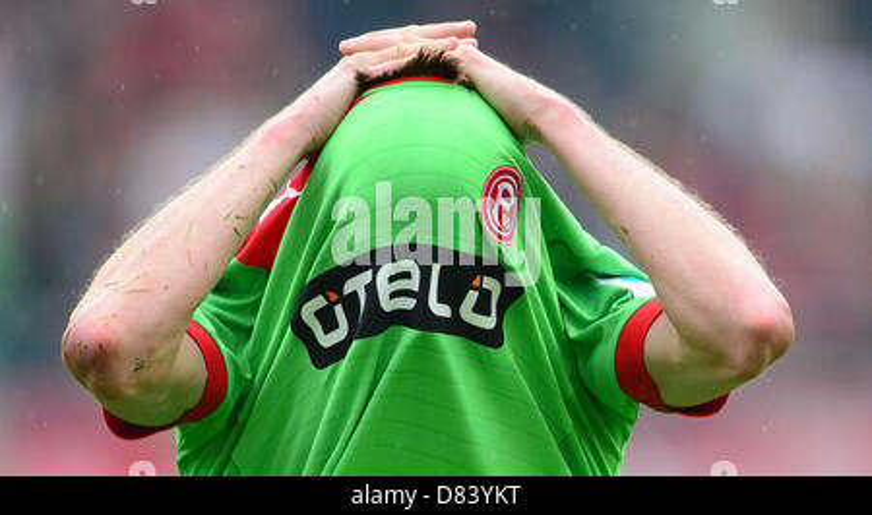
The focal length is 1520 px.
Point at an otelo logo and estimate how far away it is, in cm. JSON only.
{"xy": [404, 301], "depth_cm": 140.1}
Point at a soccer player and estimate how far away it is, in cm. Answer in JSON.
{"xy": [423, 283], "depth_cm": 140.3}
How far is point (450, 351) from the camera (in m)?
1.379
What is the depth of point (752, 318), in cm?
133.7
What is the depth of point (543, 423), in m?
1.409
